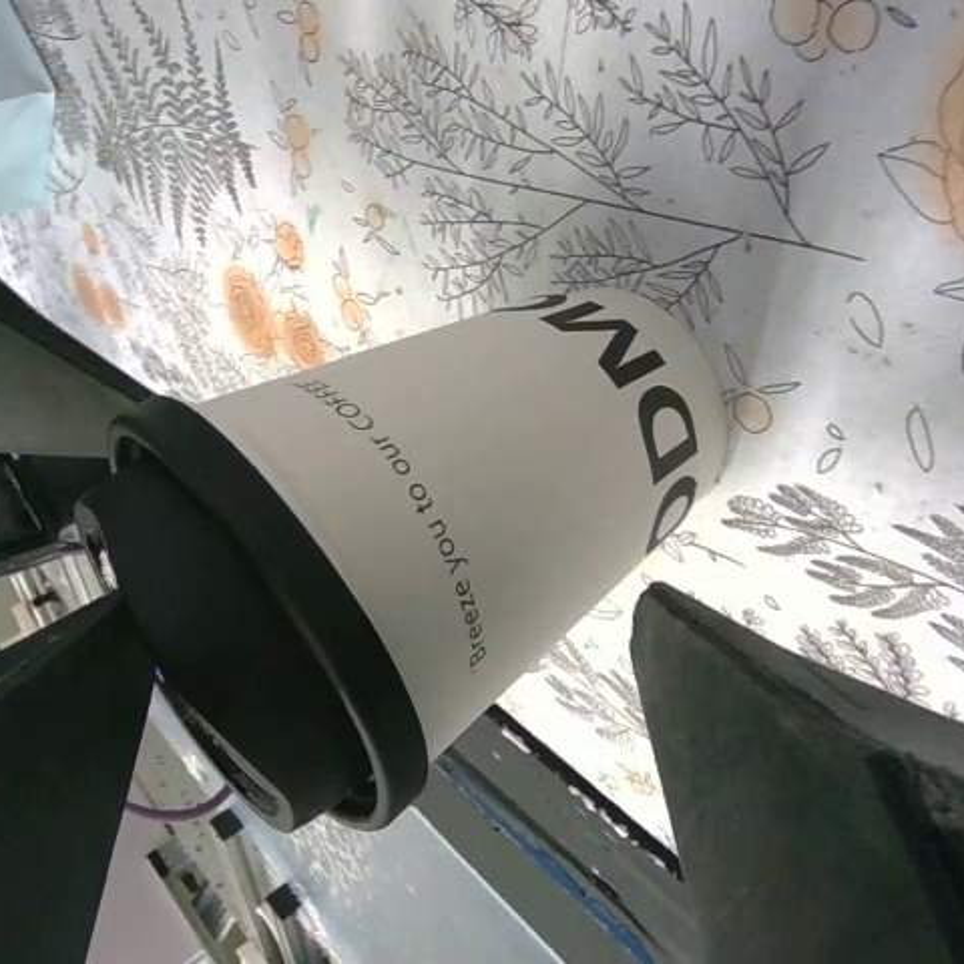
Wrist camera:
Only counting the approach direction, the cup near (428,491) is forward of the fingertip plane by 0.8 centimeters.
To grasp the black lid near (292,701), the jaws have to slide left.
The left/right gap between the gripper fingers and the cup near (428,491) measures 0.6 centimeters right.
